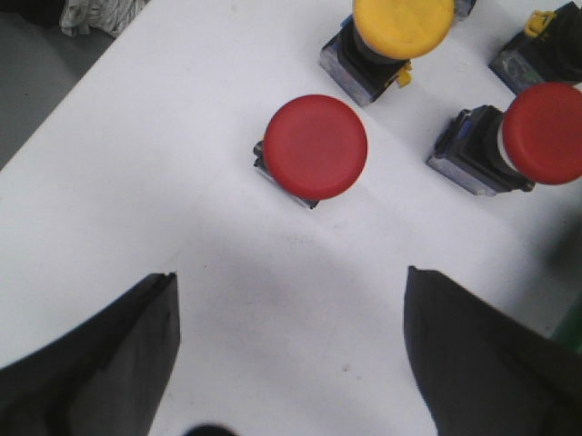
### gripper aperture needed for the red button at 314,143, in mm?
38 mm.

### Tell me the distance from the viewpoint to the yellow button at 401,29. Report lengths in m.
0.164 m.

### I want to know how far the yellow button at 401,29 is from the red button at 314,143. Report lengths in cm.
5.3 cm.

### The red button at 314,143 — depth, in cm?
15.9 cm.

